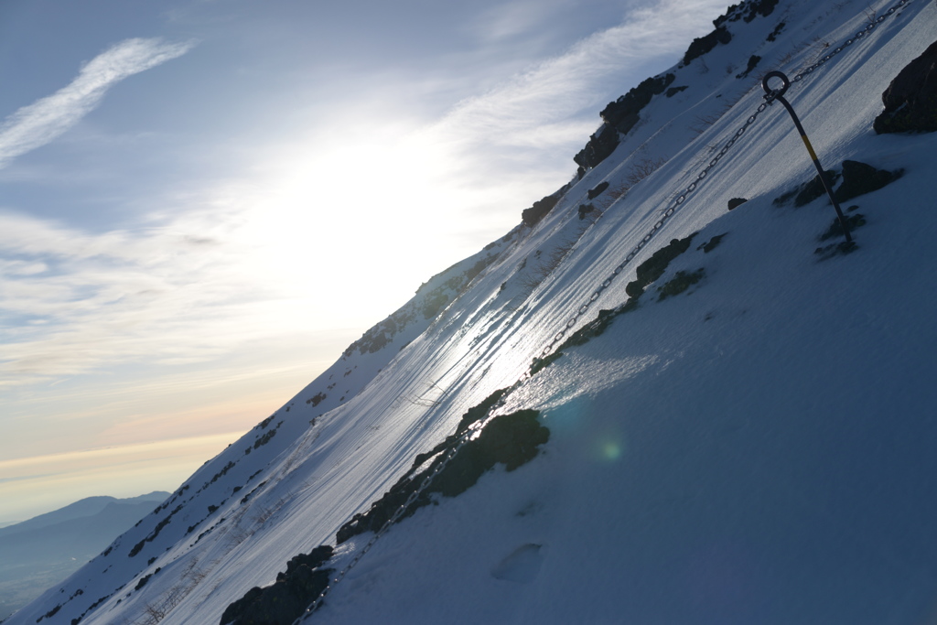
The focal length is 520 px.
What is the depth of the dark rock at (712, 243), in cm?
551.6
